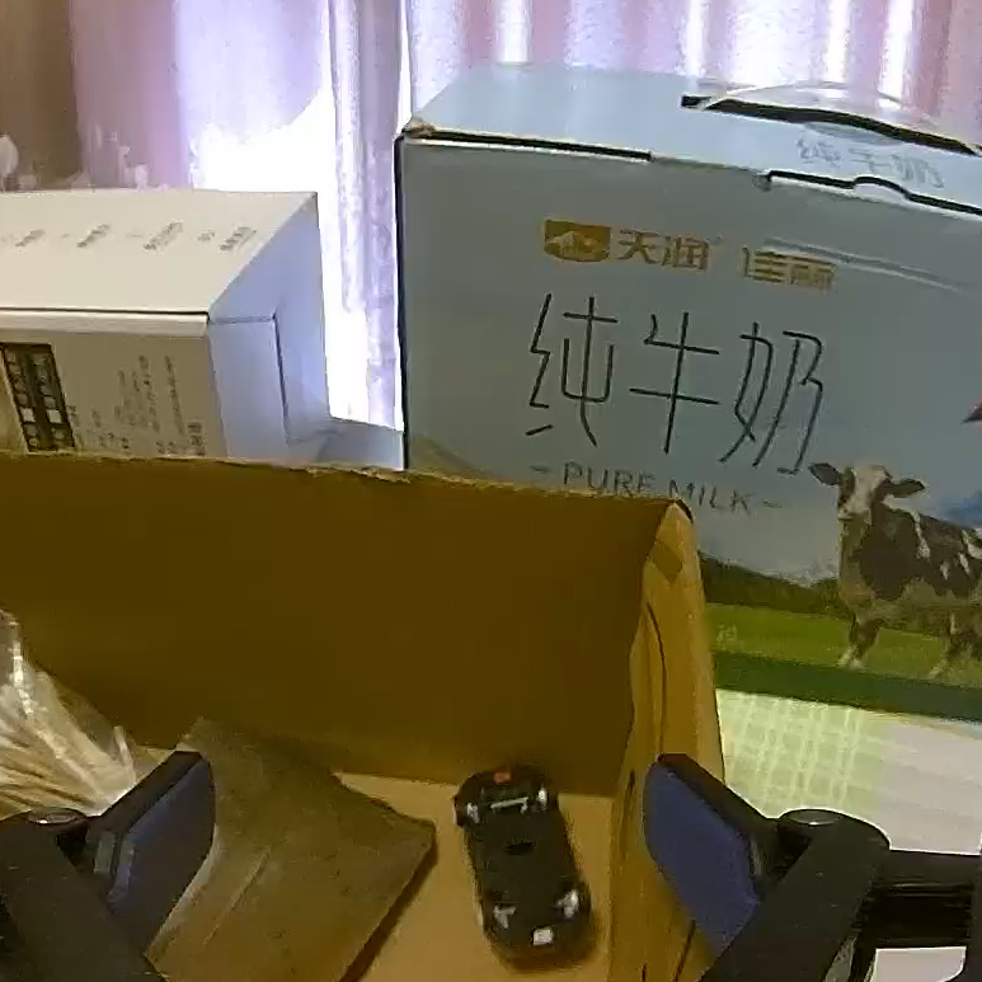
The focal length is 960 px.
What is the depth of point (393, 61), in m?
1.142
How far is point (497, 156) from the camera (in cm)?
24.5
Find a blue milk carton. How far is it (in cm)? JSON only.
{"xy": [799, 416], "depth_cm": 27.0}
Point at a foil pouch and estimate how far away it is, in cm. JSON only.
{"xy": [294, 846], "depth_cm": 26.2}
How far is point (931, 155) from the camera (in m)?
0.250
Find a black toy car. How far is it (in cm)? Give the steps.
Pixel: (521, 867)
Edges: (473, 882), (577, 856)
Span in pixels = √((577 - 473)² + (882 - 856)²) = 107 px
Physical span ≈ 3.2 cm
Depth = focal length × physical span / span in pixels = 960 × 3.2 / 107 = 28.7 cm
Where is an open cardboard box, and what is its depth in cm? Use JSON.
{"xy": [177, 540], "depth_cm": 26.1}
